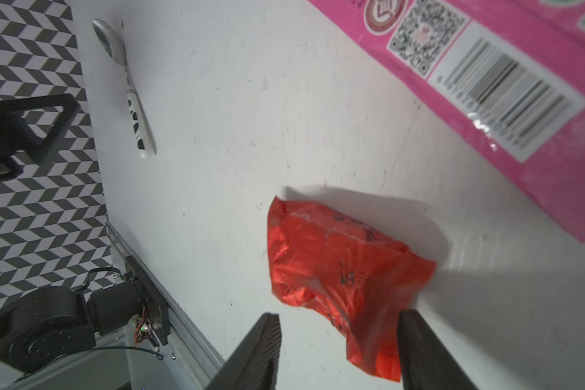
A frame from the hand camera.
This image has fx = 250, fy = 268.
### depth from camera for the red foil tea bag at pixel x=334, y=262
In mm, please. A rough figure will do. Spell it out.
Ninety-nine millimetres.

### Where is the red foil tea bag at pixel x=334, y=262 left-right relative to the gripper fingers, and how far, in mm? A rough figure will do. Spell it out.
Four millimetres right.

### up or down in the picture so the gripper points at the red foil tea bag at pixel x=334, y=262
Up.

